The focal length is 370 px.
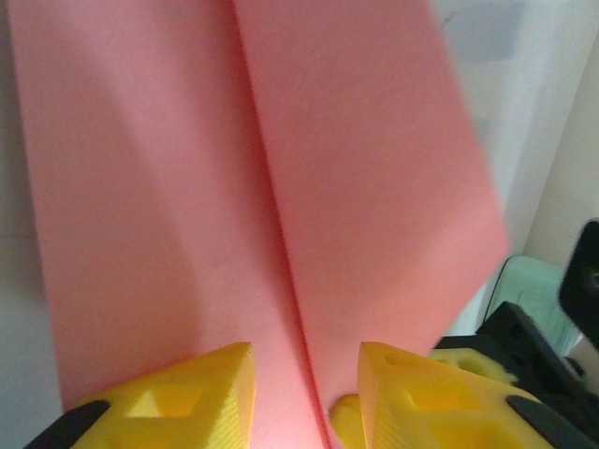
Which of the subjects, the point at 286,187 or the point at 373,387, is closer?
the point at 373,387

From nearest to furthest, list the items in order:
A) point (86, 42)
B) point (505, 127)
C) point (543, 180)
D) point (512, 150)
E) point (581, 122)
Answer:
point (86, 42)
point (505, 127)
point (512, 150)
point (543, 180)
point (581, 122)

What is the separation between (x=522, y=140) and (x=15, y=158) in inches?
15.16

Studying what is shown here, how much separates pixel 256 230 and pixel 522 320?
0.431 feet

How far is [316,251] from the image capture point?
0.390 ft

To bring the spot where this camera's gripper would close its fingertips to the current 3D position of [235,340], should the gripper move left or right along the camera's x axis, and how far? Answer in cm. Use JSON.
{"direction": "left", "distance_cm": 2.0}

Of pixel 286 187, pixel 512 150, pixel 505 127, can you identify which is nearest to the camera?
pixel 286 187

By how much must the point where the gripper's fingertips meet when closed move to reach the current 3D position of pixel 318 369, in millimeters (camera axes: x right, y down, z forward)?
(5, 16, 34)

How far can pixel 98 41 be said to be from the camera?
61 millimetres

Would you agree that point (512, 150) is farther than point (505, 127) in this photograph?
Yes

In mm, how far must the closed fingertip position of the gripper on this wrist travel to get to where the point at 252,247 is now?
33

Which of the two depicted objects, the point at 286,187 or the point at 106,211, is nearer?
the point at 106,211

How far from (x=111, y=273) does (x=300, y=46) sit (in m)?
0.070

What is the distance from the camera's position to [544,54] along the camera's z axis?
312 millimetres

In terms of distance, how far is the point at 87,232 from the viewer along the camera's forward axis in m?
0.068

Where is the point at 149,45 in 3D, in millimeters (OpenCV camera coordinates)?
(-28, -33, 67)

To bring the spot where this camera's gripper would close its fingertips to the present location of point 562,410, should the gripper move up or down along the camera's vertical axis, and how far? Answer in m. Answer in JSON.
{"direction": "down", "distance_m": 0.028}

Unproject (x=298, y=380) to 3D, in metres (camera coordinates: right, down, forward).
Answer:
(-0.001, 0.058, 0.137)

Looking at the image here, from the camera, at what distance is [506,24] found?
0.709 ft

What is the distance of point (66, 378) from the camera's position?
0.072 meters

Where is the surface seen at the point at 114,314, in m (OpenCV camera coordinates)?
(-0.039, 0.019, 0.076)

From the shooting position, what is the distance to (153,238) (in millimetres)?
78

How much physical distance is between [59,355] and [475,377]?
8.0 centimetres

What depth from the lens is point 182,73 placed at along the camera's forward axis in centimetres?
7.4

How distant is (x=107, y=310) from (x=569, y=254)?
694 millimetres

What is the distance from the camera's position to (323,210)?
11.6 centimetres

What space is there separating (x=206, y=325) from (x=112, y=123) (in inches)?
2.16
